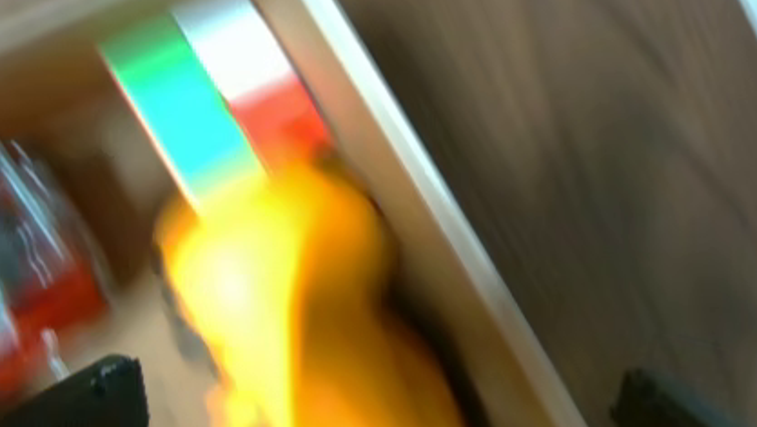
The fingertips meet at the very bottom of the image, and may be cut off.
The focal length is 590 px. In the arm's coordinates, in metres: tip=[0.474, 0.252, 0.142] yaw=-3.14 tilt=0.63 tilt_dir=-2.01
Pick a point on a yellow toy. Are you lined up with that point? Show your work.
Yellow toy: at (278, 266)
Where the gripper would land if it went straight down: (296, 350)
Offset right in the image ≈ -0.006 m
Offset up in the image ≈ 0.023 m
Image right, in the arm's axes = (cos(yaw), sin(yaw)) = (cos(-3.14), sin(-3.14)) = (-1.000, -0.002)
Image up, in the arm's axes = (-sin(yaw), cos(yaw)) = (0.002, -1.000)
Move = offset right · image right + offset up · image up = -0.006 · (-1.000, -0.002) + 0.023 · (0.002, -1.000) = (0.006, -0.023) m
New position = tip + move = (0.474, 0.252) + (0.006, -0.023) = (0.480, 0.229) m
Length of the move = √(0.006² + (-0.023)²) = 0.024 m
Lined up (within 0.02 m)? 0.024 ≥ 0.02, so no
